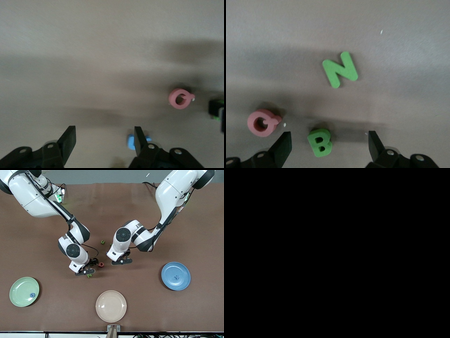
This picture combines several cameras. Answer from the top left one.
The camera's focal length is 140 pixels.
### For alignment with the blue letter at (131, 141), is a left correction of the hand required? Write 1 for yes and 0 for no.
0

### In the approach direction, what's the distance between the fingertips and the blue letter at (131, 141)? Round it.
That'd be 2 inches.

